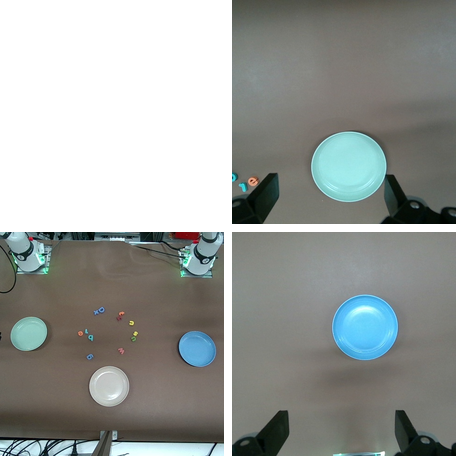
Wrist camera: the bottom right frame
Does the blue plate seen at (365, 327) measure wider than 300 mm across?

no

